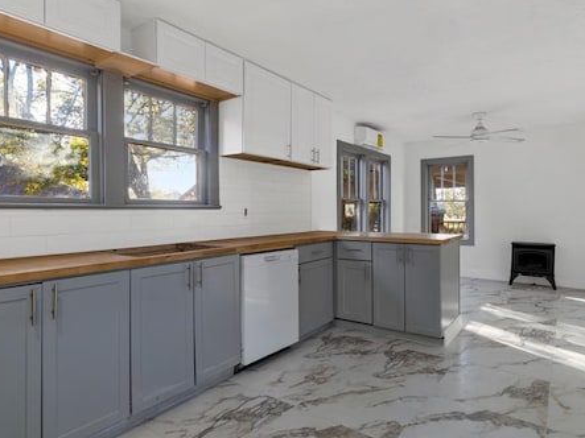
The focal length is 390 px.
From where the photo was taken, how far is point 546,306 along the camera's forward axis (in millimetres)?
4638

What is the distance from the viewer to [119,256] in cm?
241

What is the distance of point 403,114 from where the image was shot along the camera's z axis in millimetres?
5210

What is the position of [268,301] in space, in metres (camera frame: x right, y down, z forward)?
(-0.18, 0.66, 3.17)

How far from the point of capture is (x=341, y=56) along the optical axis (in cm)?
334

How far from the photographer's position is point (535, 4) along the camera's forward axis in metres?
2.38

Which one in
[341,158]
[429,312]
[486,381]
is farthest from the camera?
[341,158]

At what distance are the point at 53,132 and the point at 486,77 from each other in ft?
12.2

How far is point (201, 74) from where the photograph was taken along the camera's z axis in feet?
9.99

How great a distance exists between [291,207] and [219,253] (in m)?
1.86

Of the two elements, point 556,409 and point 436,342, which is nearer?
point 556,409

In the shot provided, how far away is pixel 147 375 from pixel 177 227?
4.09ft

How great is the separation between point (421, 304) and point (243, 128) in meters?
2.23

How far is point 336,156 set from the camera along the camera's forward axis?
5.42m

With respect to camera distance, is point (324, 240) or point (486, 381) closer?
point (486, 381)

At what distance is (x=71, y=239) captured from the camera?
2.59 meters

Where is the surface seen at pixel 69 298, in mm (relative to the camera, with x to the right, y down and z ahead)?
(-1077, 387, 1996)

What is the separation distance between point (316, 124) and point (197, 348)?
2692mm

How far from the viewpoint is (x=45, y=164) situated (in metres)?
2.56

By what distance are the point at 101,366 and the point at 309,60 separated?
281cm

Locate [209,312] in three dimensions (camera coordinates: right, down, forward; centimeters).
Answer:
(-55, 63, 270)

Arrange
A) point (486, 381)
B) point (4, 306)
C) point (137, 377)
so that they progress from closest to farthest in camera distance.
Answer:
point (4, 306) → point (137, 377) → point (486, 381)

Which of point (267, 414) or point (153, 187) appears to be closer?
point (267, 414)
